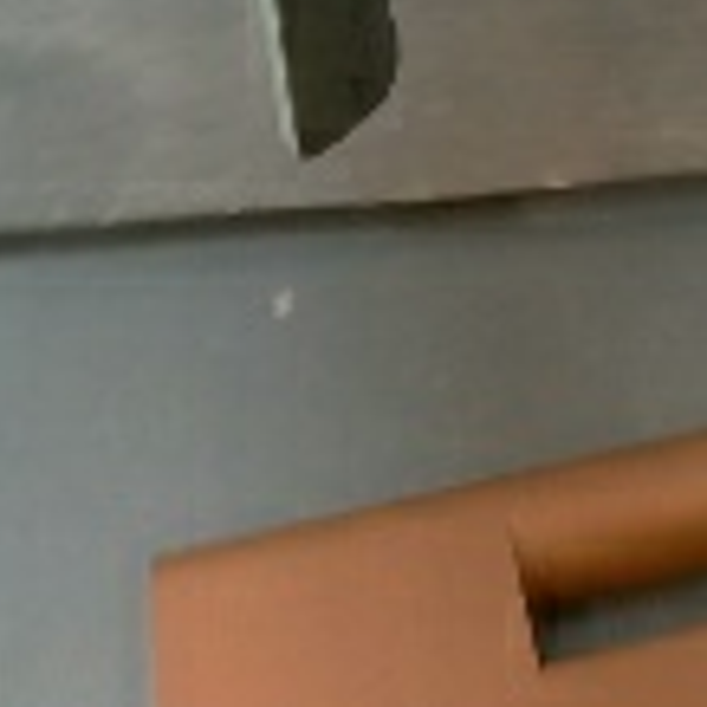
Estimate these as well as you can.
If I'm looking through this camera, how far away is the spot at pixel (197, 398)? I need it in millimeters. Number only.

267

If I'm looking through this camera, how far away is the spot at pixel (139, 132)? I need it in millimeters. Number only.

286

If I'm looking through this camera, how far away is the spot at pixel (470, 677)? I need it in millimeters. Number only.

195

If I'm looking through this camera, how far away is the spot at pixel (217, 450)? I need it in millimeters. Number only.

258

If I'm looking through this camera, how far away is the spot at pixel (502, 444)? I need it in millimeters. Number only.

252

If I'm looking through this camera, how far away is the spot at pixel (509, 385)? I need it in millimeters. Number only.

261

